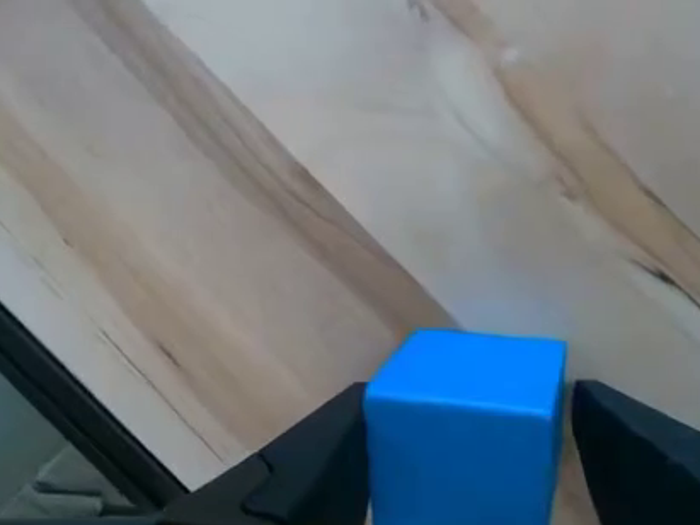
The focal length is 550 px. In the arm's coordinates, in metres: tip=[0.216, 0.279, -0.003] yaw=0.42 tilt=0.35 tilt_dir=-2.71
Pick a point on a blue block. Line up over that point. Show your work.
Blue block: pixel (462, 406)
Going straight down, the gripper lands at: (487, 401)
Gap right in the picture ≈ 0.001 m
Gap up in the picture ≈ 0.010 m
Picture right, in the arm's axes = (cos(yaw), sin(yaw)) = (cos(0.42), sin(0.42)) = (0.913, 0.408)
Picture up, in the arm's axes = (-sin(yaw), cos(yaw)) = (-0.408, 0.913)
Move = gap right × picture right + gap up × picture up = 0.001 × (0.913, 0.408) + 0.010 × (-0.408, 0.913) = (-0.003, 0.010) m
Target = tip + move = (0.216, 0.279) + (-0.003, 0.010) = (0.213, 0.289) m
Length of the move = √((-0.003)² + 0.010²) = 0.010 m
Lined up before moving (within 0.02 m)? 0.010 < 0.02, so yes
